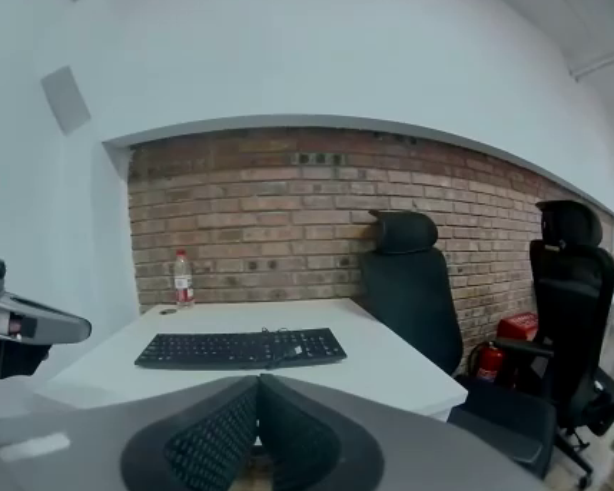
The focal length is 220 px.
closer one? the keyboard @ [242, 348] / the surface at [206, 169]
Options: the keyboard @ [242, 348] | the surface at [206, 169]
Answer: the keyboard @ [242, 348]
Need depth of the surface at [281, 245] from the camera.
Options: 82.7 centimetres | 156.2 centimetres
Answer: 82.7 centimetres
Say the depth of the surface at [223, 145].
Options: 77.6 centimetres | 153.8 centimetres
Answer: 77.6 centimetres
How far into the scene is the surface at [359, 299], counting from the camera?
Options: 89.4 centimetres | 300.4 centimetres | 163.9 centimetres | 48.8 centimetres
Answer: 89.4 centimetres
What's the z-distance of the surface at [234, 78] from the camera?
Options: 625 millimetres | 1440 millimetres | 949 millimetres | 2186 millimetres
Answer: 625 millimetres
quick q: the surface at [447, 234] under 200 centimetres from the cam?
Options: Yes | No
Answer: Yes
